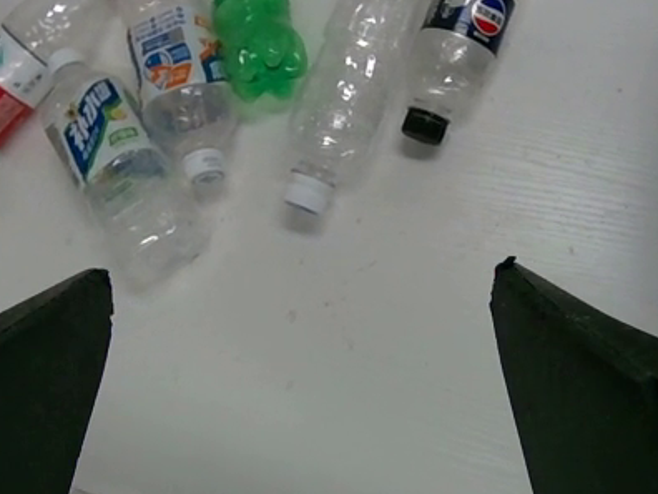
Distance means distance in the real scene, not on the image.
**Question:** How distant is the spot at [597, 416] from the spot at [245, 258]?
**Answer:** around 40.5 cm

**Question:** Who's farther from the camera here, the spot at [123, 65] or the spot at [597, 416]?
**Answer:** the spot at [123, 65]

**Question:** Find the distance between the spot at [108, 200] and the camera.
**Answer:** around 47.3 cm

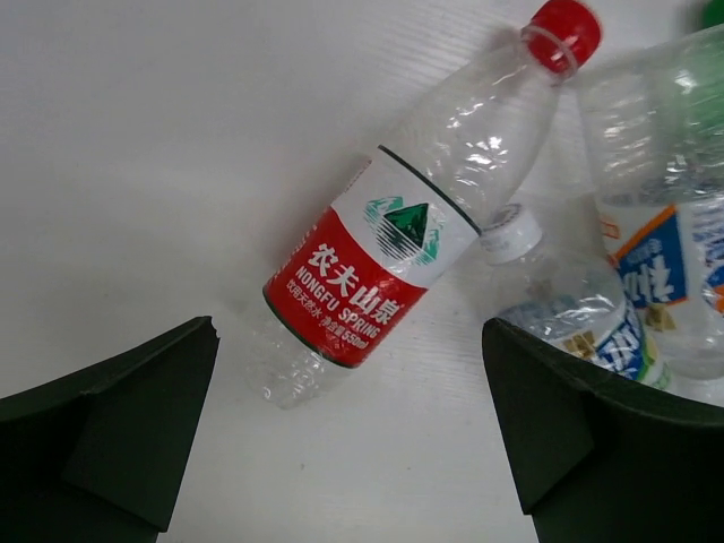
**Question:** How distant is the spot at [165, 235] from the spot at [645, 457]?
**Answer:** around 23.7 cm

**Question:** Who's farther from the camera here, the spot at [88, 444] or the spot at [17, 276]?
**Answer:** the spot at [17, 276]

**Question:** Find the distance between the spot at [41, 399] and the camera.
**Answer:** around 8.1 cm

